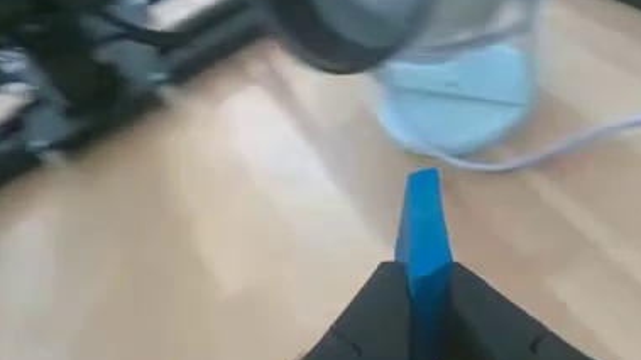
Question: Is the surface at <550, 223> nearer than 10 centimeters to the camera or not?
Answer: no

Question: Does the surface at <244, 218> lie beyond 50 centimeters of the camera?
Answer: no

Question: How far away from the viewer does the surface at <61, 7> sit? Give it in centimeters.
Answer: 43.4 centimeters

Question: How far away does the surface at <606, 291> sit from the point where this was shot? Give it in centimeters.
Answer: 23.7 centimeters

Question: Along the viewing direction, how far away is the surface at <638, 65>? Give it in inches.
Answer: 12.7 inches

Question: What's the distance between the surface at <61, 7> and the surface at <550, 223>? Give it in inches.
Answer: 15.0 inches

